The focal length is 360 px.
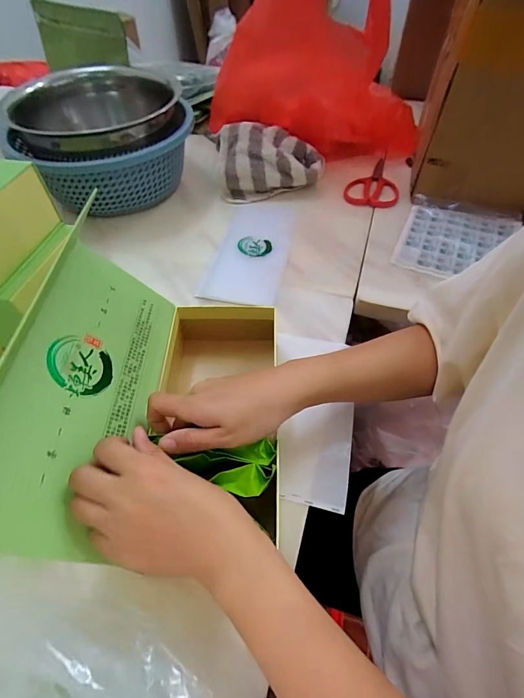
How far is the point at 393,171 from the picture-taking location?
751mm

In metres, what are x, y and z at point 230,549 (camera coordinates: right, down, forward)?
(-0.020, 0.130, 0.236)

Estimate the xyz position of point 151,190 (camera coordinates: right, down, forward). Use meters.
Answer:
(-0.189, -0.272, 0.620)

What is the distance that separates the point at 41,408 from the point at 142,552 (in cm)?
14.2

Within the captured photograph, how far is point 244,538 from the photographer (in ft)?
0.80

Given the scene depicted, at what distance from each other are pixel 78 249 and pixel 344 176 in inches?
22.22

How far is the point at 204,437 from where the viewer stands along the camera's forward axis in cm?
28.9

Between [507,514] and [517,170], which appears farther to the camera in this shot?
[517,170]

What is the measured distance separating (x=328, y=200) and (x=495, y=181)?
10.55 inches

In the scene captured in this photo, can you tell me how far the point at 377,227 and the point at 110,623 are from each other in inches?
24.16

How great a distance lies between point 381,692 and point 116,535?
0.18m

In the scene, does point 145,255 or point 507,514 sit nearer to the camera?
point 507,514

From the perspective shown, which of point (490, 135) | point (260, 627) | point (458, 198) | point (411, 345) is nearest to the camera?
point (260, 627)

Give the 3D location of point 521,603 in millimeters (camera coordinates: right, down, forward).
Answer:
(152, 150, 213)

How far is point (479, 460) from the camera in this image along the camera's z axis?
25.5 cm

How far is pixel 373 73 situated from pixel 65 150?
52.1 centimetres

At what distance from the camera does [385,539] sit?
16.34 inches

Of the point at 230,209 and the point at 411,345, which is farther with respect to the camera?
the point at 230,209

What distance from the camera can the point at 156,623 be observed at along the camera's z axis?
0.25m

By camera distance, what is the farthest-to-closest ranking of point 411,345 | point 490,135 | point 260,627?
1. point 490,135
2. point 411,345
3. point 260,627

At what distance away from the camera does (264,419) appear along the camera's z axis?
11.72 inches

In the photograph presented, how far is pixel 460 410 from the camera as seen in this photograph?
0.30 metres

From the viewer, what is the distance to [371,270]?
533mm
